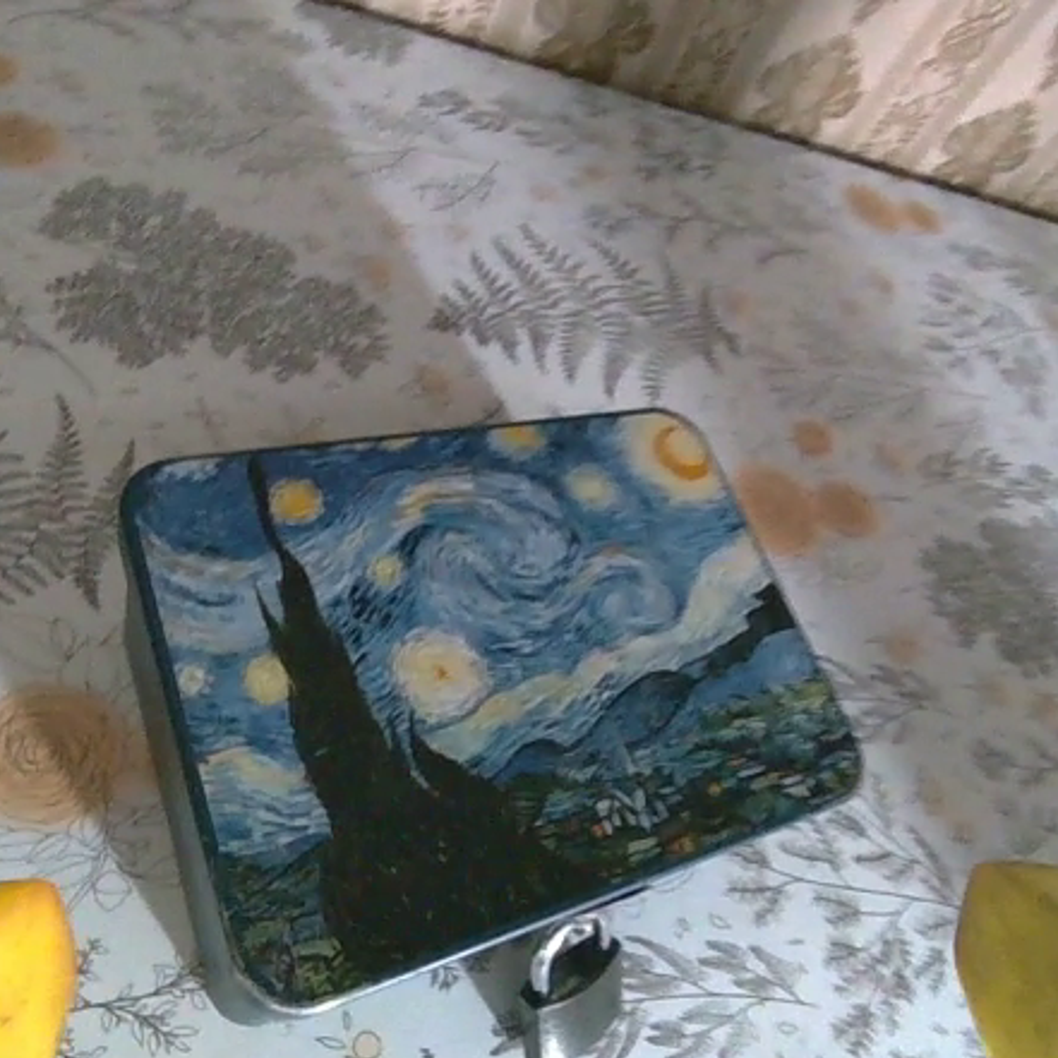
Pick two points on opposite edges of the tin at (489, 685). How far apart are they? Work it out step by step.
Real size ~ 12.9 cm
Opposite edges: (429, 431), (546, 924)
Size in the image = sqrt((546 - 429)**2 + (924 - 431)**2) = 507 px
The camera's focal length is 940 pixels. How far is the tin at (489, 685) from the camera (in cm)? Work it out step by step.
Depth = focal length * real size / size in the image = 940 * 12.9 / 507 = 23.9 cm
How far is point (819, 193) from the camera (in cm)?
54.2
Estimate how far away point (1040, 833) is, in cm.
36.8
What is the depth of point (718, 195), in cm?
50.3
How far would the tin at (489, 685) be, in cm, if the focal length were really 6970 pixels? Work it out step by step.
Depth = focal length * real size / size in the image = 6970 * 12.9 / 507 = 177.3 cm
